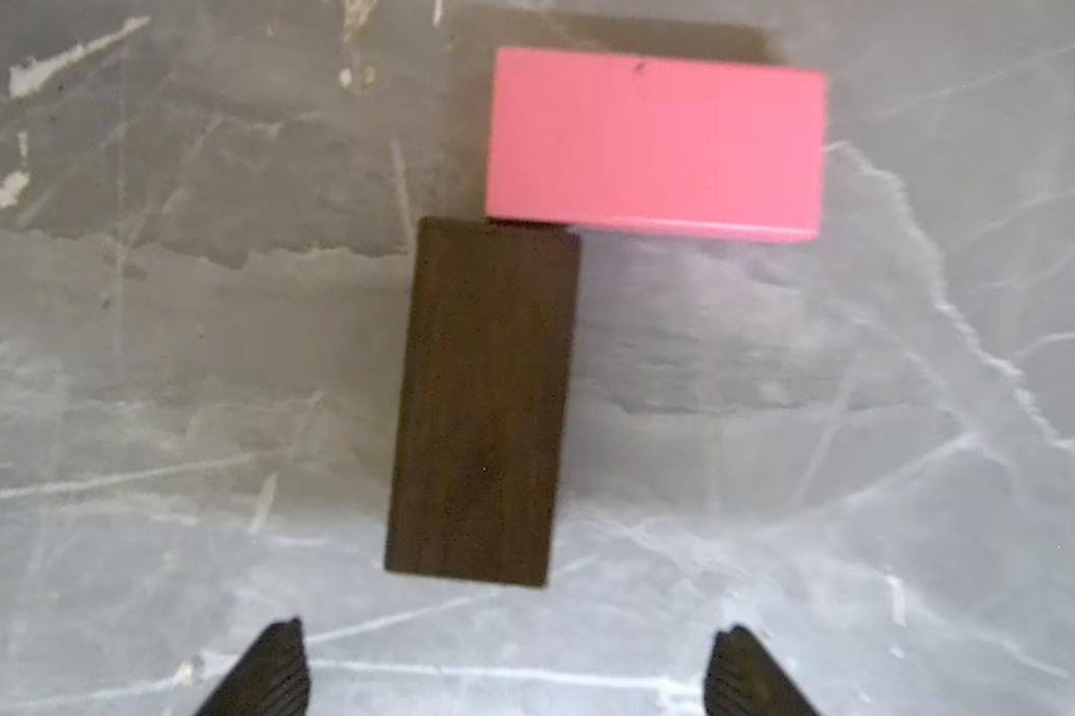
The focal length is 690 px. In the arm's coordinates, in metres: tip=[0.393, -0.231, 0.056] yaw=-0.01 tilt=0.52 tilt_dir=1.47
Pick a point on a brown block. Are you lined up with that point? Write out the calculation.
Brown block: pixel (481, 403)
Spot straight below the gripper: (488, 586)
Gap right in the image ≈ -0.001 m
Gap up in the image ≈ 0.029 m
Image right, in the arm's axes = (cos(yaw), sin(yaw)) = (cos(-0.01), sin(-0.01)) = (1.000, -0.010)
Image up, in the arm's axes = (-sin(yaw), cos(yaw)) = (0.010, 1.000)
Move = gap right · image right + gap up · image up = -0.001 · (1.000, -0.010) + 0.029 · (0.010, 1.000) = (-0.001, 0.029) m
Goal = tip + move = (0.393, -0.231) + (-0.001, 0.029) = (0.392, -0.202) m
Length of the move = √((-0.001)² + 0.029²) = 0.029 m
Lined up (within 0.02 m)? 0.029 ≥ 0.02, so no
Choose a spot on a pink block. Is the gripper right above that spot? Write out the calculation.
Pink block: pixel (656, 151)
Spot straight below the gripper: (488, 586)
Gap right in the image ≈ 0.030 m
Gap up in the image ≈ 0.071 m
Image right, in the arm's axes = (cos(yaw), sin(yaw)) = (cos(-0.01), sin(-0.01)) = (1.000, -0.010)
Image up, in the arm's axes = (-sin(yaw), cos(yaw)) = (0.010, 1.000)
Move = gap right · image right + gap up · image up = 0.030 · (1.000, -0.010) + 0.071 · (0.010, 1.000) = (0.031, 0.071) m
Goal = tip + move = (0.393, -0.231) + (0.031, 0.071) = (0.424, -0.160) m
Length of the move = √(0.031² + 0.071²) = 0.077 m
Lined up (within 0.02 m)? 0.077 ≥ 0.02, so no
